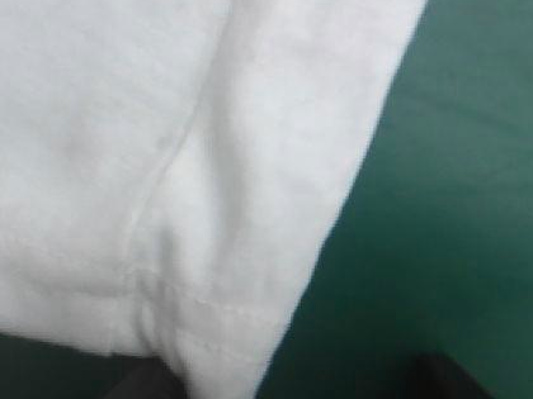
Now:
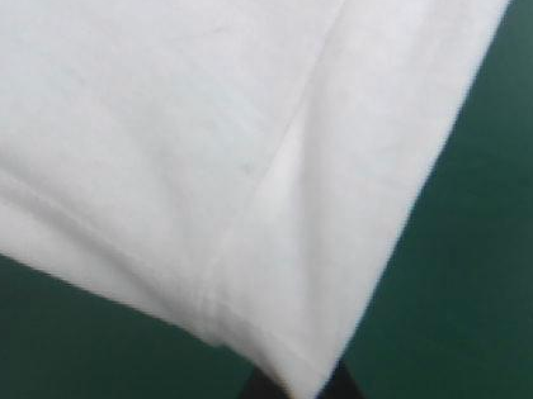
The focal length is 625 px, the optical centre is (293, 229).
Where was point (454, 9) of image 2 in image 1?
out of view
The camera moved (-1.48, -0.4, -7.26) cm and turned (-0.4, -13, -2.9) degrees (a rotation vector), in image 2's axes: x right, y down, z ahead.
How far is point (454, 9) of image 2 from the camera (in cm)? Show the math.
Match in image 1: out of view, so can't triangulate
Depth ≈ 15.7 cm
